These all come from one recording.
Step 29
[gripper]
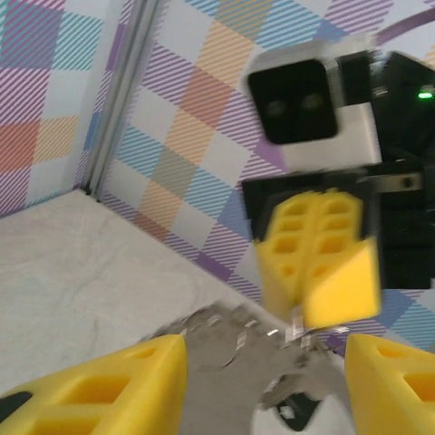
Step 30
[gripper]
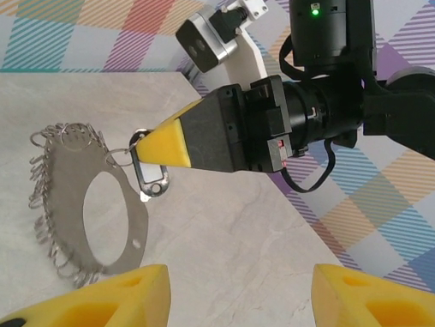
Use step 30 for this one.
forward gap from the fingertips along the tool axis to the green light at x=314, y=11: 224 mm.
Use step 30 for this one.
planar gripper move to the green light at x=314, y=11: Right: 61 mm / up: 58 mm.
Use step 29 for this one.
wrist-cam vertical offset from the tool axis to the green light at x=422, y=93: Up: 45 mm.
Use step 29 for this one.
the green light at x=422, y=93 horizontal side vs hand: Right.
